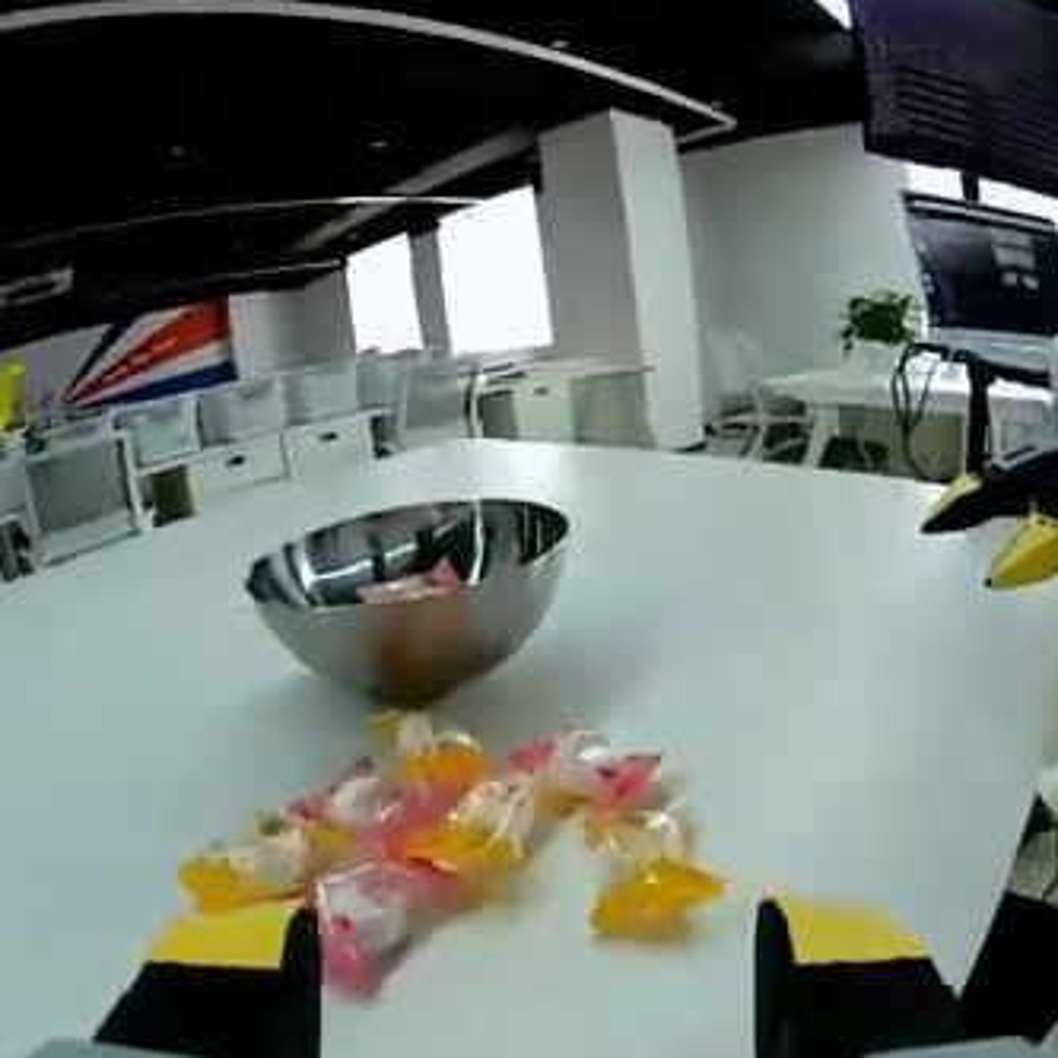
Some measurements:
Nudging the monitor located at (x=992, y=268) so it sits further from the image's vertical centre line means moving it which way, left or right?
right
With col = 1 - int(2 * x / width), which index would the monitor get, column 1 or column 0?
column 0
